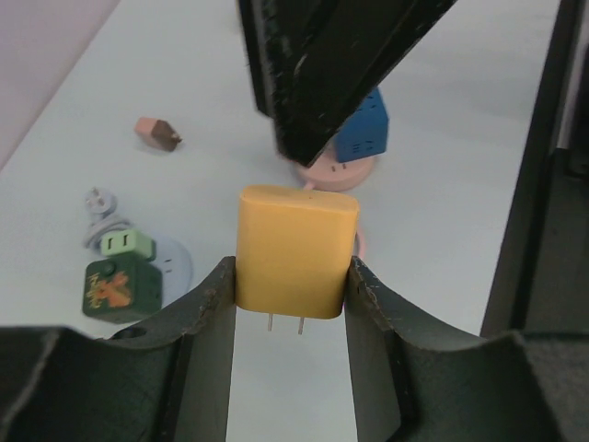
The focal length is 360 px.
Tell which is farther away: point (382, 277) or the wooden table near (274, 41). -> Wooden table not visible
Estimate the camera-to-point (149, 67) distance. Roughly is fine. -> 58 centimeters
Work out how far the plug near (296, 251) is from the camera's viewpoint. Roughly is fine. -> 12 centimeters
